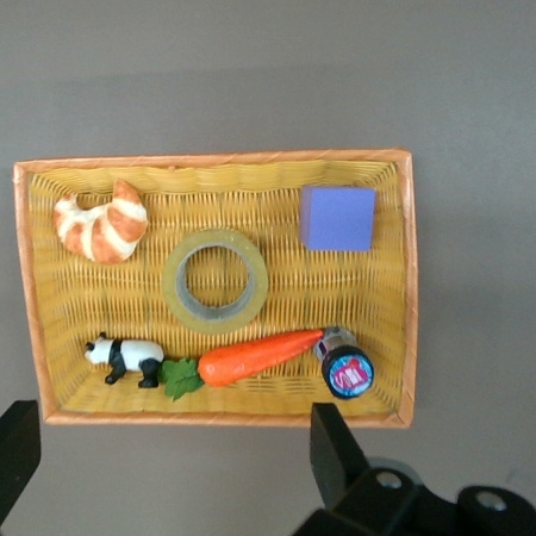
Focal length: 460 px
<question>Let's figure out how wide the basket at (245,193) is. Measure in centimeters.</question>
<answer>28.3 cm</answer>
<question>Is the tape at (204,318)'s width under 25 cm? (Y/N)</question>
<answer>Y</answer>
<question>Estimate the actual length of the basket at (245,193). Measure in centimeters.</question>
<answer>40.2 cm</answer>
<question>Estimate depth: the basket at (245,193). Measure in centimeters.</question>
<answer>51.7 cm</answer>
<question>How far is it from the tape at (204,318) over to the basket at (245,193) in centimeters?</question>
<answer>14.6 cm</answer>
